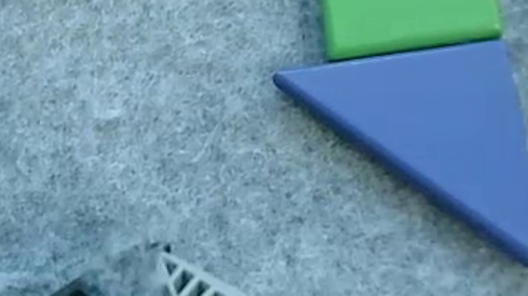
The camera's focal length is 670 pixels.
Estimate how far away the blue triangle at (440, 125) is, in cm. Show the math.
Actual size ≈ 3.2 cm
Endpoints: (405, 176), (500, 42)
Size in pixels = √((500 - 405)² + (176 - 42)²) = 164 px
Depth = focal length · actual size / size in pixels = 670 · 3.2 / 164 = 13.1 cm
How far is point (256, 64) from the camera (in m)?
0.155
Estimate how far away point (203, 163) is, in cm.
15.3
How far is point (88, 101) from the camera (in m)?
0.163
